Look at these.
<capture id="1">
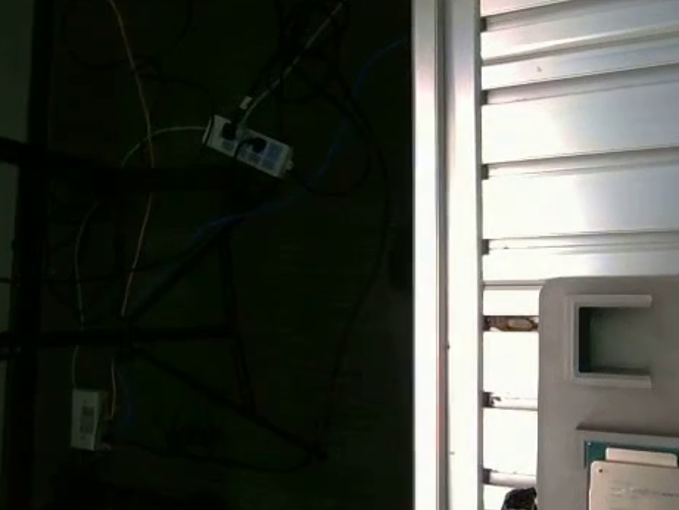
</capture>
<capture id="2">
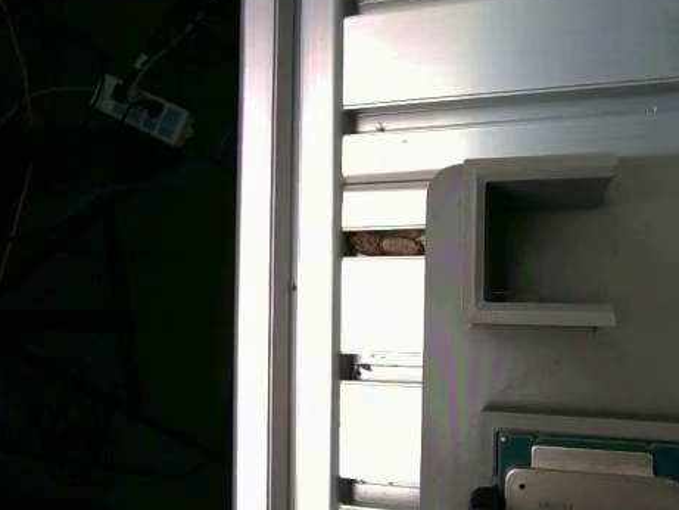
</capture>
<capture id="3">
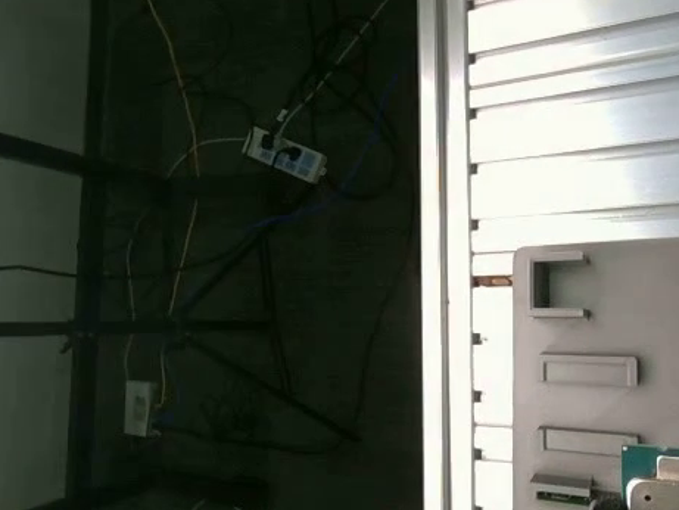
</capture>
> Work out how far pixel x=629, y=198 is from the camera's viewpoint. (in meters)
~0.300 m
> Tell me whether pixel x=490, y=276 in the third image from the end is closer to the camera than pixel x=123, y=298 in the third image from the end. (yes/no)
Yes
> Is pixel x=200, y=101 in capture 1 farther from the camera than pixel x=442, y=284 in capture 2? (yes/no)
Yes
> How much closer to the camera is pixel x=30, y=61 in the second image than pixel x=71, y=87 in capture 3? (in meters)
0.261 m
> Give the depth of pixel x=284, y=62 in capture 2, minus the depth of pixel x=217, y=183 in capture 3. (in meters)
-1.193 m
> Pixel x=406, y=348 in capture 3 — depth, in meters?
~1.144 m
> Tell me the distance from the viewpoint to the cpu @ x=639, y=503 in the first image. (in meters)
~0.245 m
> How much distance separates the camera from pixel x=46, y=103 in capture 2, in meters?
~1.282 m
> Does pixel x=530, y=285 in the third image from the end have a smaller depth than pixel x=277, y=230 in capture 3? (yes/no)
Yes
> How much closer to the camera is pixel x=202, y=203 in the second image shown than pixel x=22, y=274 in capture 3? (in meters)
0.297 m
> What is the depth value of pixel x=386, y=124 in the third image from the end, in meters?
~1.133 m
